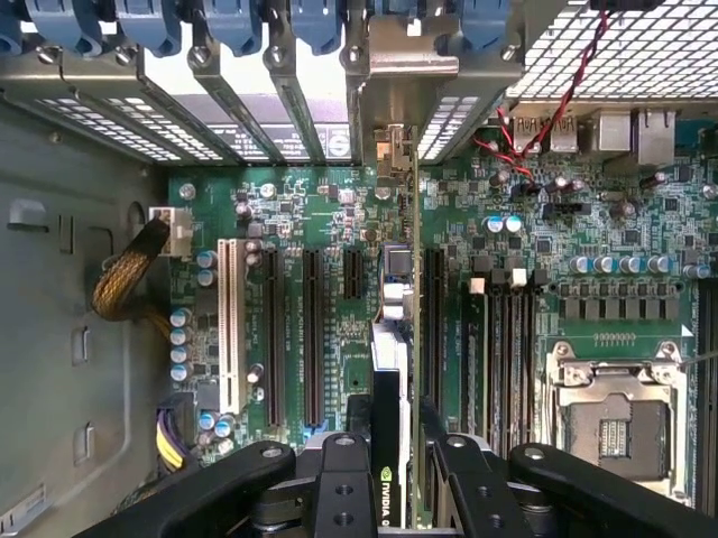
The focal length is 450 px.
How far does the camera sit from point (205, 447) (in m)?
0.227

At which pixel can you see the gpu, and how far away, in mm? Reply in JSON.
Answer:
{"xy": [392, 371], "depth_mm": 139}

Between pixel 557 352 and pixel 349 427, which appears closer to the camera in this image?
pixel 349 427

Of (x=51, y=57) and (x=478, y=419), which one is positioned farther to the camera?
(x=478, y=419)

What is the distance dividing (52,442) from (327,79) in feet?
0.498

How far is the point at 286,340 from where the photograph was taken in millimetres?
226

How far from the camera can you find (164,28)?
0.341ft

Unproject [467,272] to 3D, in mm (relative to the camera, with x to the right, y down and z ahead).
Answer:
(55, 0, 226)

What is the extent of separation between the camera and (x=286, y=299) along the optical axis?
22.6 cm

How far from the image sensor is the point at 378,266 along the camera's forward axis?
0.224m

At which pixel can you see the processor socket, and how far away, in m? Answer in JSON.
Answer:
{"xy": [613, 425], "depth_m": 0.228}

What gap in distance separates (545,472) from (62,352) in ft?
0.526

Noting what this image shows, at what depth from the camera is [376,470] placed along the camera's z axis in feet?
0.475

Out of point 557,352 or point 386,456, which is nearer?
point 386,456

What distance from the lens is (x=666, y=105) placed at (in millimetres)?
192

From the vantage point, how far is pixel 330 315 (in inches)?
8.92

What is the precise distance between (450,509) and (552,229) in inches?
6.75

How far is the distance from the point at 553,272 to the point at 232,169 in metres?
0.172

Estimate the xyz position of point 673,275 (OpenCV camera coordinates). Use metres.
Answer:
(0.163, 0.001, 0.227)
